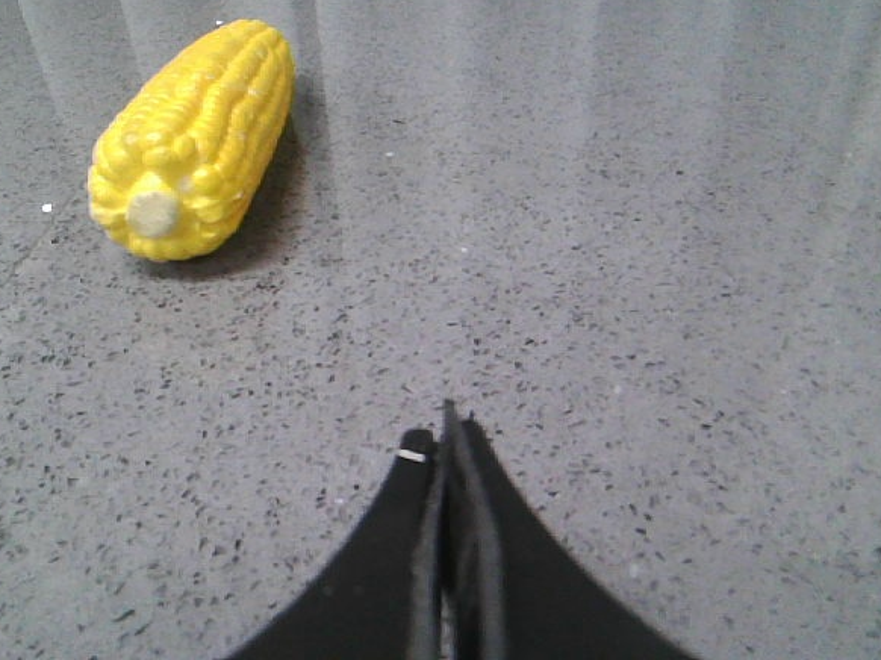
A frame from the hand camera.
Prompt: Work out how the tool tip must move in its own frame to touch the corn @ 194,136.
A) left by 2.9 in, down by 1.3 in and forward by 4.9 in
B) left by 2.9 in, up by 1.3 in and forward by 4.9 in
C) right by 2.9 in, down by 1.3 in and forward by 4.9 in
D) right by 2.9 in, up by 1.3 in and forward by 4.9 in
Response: B) left by 2.9 in, up by 1.3 in and forward by 4.9 in

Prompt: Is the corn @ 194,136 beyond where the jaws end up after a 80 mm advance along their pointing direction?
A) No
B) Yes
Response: B) Yes

